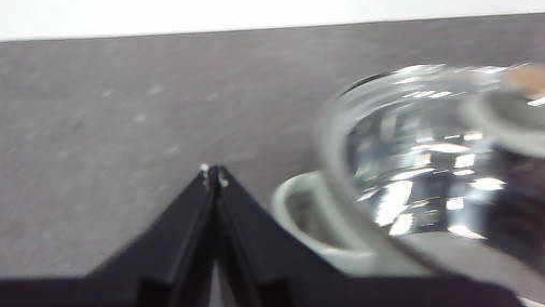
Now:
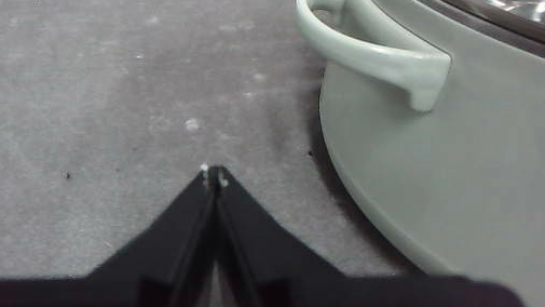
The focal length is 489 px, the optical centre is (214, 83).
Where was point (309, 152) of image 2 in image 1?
hidden
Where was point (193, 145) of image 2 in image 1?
hidden
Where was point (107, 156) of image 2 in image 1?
hidden
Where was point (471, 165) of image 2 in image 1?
out of view
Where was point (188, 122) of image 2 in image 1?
hidden
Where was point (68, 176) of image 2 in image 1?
hidden
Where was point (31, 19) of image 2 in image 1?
[73, 153]
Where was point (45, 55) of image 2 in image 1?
[86, 189]
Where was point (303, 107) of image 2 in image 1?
hidden
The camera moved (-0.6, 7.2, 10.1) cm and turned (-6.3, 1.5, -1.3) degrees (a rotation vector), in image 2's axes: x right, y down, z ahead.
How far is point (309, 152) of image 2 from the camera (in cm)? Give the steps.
Same point in image 1: hidden, so can't triangulate
Depth ≈ 31.0 cm
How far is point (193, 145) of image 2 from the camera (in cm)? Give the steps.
Same point in image 1: hidden, so can't triangulate
Depth ≈ 31.5 cm
